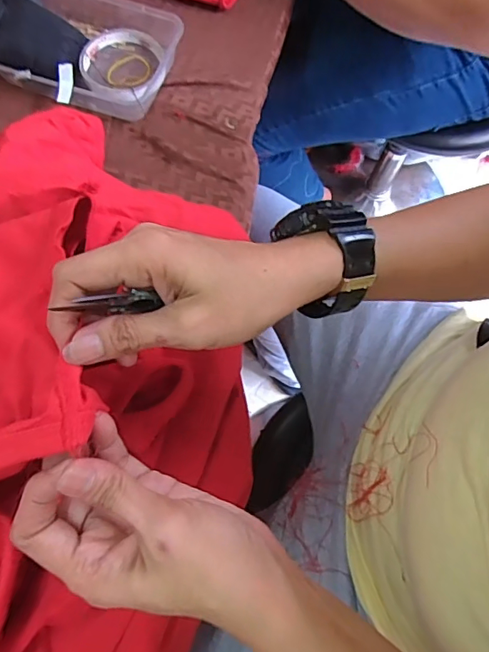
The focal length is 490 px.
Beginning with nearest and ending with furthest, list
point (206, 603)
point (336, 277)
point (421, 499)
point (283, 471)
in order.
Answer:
point (206, 603), point (336, 277), point (421, 499), point (283, 471)

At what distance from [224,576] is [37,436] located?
10.5cm

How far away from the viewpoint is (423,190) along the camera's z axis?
1200 millimetres

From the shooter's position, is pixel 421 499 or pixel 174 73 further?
pixel 174 73

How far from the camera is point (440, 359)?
0.463 m

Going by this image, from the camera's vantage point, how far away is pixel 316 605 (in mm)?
250

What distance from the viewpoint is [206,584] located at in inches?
8.55

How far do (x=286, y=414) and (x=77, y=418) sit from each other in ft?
1.321

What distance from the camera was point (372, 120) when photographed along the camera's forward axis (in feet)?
2.246

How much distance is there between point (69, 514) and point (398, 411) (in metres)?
0.296

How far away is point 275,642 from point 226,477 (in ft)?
0.590

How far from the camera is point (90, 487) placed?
0.728 ft

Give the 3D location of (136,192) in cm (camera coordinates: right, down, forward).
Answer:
(-9.2, -11.3, 41.5)

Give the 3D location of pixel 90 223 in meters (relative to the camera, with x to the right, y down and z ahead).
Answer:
(-0.104, -0.069, 0.328)

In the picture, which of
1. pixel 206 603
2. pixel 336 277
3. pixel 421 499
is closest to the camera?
pixel 206 603

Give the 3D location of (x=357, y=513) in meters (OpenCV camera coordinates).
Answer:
(0.097, 0.161, 0.426)

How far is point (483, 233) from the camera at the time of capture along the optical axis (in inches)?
12.17

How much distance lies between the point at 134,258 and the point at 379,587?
1.100 ft

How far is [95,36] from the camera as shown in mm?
509

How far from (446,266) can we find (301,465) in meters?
0.350

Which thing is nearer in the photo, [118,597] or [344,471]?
[118,597]

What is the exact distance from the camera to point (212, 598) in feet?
0.711

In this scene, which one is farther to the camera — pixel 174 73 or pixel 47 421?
pixel 174 73
